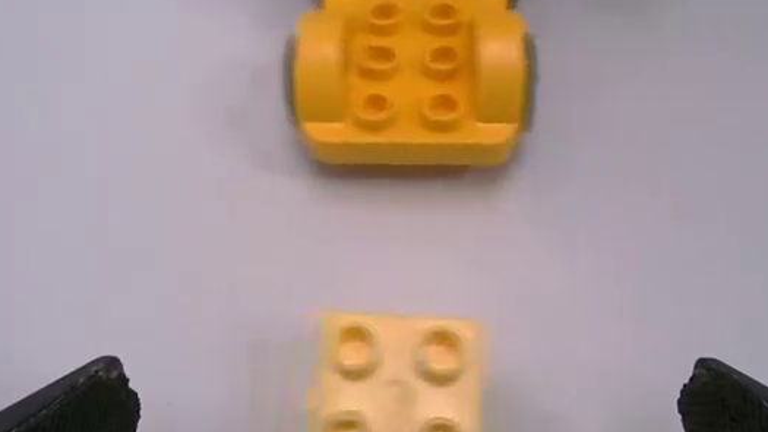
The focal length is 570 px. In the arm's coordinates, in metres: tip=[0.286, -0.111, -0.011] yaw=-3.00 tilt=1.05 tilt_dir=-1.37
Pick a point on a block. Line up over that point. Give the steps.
Block: at (394, 410)
Spot straight below the gripper: (410, 401)
Error right in the image ≈ -0.003 m
Error up in the image ≈ -0.002 m
Image right, in the arm's axes = (cos(yaw), sin(yaw)) = (cos(-3.00), sin(-3.00)) = (-0.990, -0.141)
Image up, in the arm's axes = (-sin(yaw), cos(yaw)) = (0.141, -0.990)
Move = error right × image right + error up × image up = -0.003 × (-0.990, -0.141) + (-0.002) × (0.141, -0.990) = (0.003, 0.002) m
New position = tip + move = (0.286, -0.111) + (0.003, 0.002) = (0.289, -0.109) m
Length of the move = √(0.003² + 0.002²) = 0.004 m
Lined up before moving (within 0.02 m)? 0.004 < 0.02, so yes
